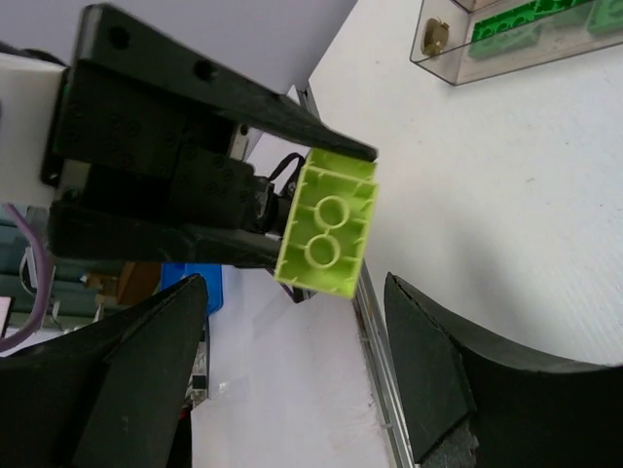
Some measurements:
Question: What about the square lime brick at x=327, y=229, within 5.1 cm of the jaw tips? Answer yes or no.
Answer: yes

